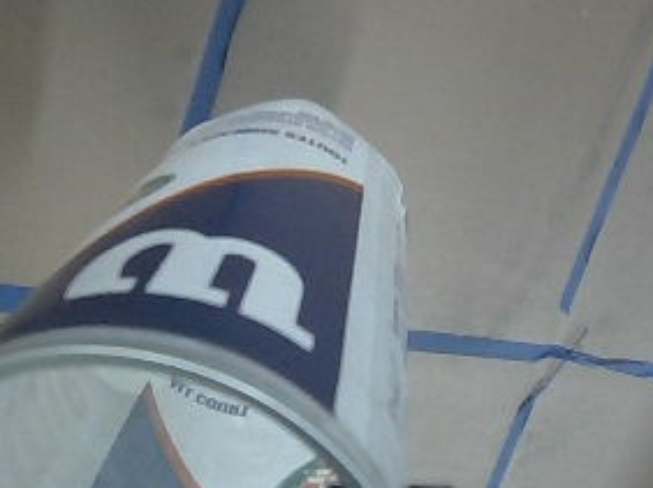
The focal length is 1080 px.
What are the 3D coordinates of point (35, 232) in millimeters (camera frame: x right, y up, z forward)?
(-95, 4, 354)

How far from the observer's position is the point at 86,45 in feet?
1.120

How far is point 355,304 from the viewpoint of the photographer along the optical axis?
178 millimetres

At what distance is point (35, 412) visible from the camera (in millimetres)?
214

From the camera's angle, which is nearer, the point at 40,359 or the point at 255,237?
the point at 40,359

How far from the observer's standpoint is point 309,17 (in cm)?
38.8

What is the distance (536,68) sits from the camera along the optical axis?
0.469 m

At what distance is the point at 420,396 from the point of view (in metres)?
0.503

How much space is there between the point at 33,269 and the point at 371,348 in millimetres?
213

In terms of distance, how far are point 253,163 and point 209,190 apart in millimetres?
19

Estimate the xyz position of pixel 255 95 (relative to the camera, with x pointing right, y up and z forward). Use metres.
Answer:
(-0.025, 0.053, 0.387)

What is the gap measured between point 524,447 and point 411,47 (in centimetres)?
24.5

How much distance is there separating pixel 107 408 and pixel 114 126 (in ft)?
0.486

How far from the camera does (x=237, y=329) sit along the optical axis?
153 millimetres

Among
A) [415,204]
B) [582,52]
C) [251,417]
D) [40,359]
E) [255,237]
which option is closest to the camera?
[40,359]

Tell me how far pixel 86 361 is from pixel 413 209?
0.317m

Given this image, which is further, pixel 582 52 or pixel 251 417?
pixel 582 52

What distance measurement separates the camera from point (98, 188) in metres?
0.362

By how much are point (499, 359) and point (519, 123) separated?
0.121 metres

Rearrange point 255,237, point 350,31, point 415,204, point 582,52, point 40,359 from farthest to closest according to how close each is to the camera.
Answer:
point 582,52 > point 415,204 > point 350,31 > point 255,237 > point 40,359

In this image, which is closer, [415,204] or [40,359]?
[40,359]

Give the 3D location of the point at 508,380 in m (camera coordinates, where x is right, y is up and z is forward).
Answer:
(0.090, -0.068, 0.539)

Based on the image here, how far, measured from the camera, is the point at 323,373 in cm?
15.4
